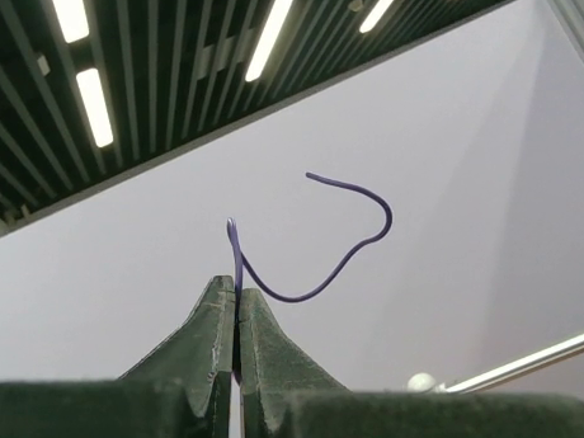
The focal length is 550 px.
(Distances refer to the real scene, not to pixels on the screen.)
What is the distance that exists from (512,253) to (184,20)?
2246 millimetres

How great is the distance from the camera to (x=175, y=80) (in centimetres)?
315.2

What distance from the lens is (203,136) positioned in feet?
13.543

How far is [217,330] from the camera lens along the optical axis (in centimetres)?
10.6

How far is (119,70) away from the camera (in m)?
2.779

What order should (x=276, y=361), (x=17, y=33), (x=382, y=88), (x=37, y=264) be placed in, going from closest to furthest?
(x=276, y=361)
(x=37, y=264)
(x=382, y=88)
(x=17, y=33)

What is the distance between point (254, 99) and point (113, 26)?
66.29 inches

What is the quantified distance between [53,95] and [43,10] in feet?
2.203

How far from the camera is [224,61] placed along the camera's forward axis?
3271 millimetres

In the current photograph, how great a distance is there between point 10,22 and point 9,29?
0.291 feet

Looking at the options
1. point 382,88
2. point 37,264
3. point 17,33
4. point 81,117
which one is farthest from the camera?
point 81,117

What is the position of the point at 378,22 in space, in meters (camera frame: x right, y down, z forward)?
(0.592, -1.368, 3.898)

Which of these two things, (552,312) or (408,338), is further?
(552,312)

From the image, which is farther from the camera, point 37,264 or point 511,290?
point 511,290

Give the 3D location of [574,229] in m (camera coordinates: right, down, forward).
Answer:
(0.422, 0.016, 0.864)

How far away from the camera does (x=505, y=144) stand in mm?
858

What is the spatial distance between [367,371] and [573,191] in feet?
1.394

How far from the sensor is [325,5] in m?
3.334

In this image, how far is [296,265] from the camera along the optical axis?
0.758m

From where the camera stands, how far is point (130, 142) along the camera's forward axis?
362.1 centimetres

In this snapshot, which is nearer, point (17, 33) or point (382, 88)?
point (382, 88)

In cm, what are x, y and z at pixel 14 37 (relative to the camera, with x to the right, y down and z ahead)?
(-113.2, -74.1, 213.7)

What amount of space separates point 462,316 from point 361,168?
0.839 ft
